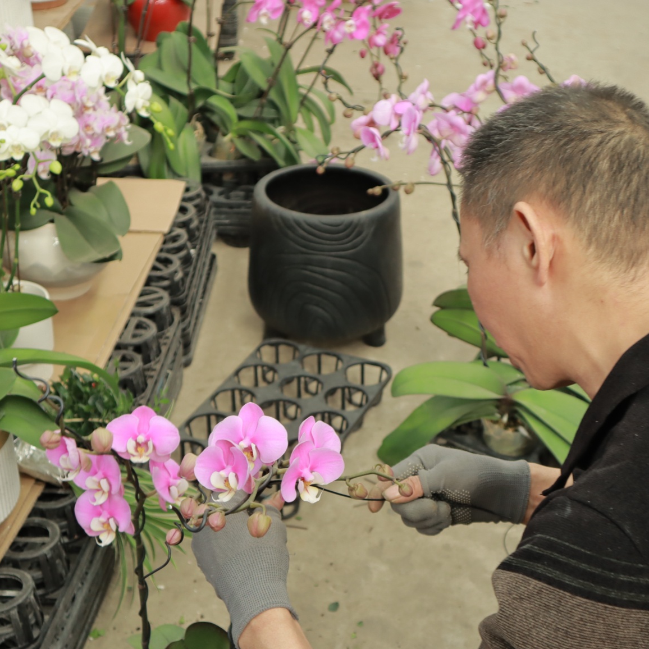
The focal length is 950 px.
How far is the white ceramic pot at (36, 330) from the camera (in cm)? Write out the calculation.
Endpoints: (34, 282), (32, 377)
True size ~ 14.8 cm
Size in pixels = sqrt((34 - 32)**2 + (377 - 282)**2) = 95 px
Depth = focal length * true size / size in pixels = 950 * 14.8 / 95 = 148.0 cm
